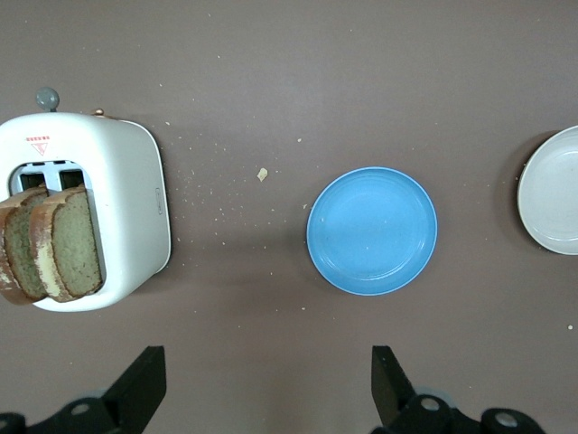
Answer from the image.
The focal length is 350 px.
Seen from the camera, the spot at pixel <516, 23> lies at a depth of 50.3 cm.
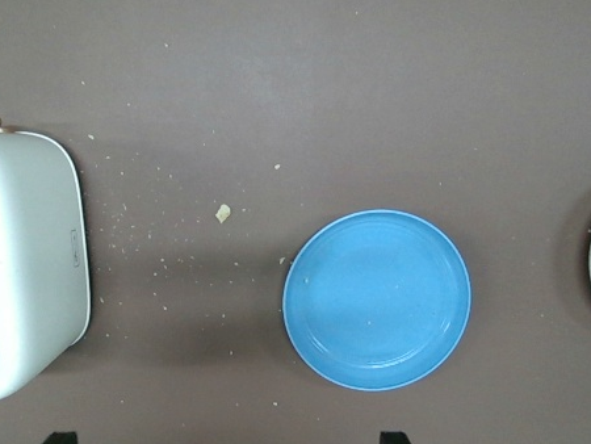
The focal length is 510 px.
Seen from the camera, the spot at pixel <189, 19> lies at a depth of 51.5 cm.
